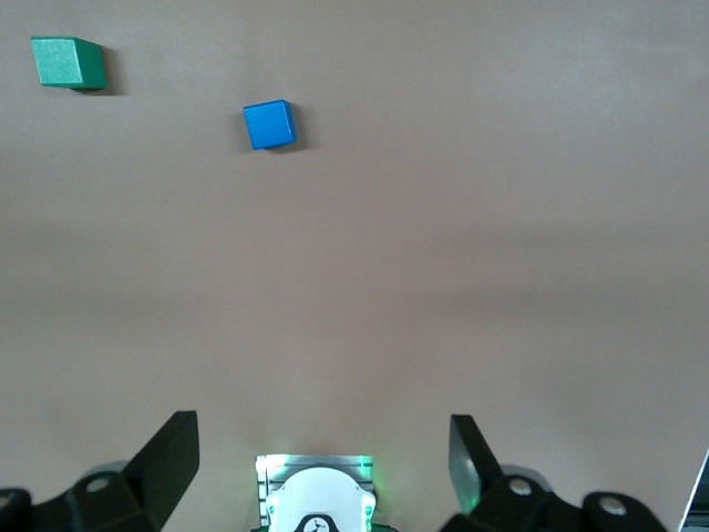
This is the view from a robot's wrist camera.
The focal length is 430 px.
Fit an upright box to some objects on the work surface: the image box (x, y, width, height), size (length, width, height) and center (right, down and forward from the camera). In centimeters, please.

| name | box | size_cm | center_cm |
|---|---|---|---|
| green cube | [31, 37, 75, 53] | [5.5, 5.1, 5.1] | [-33.0, -23.7, 50.5] |

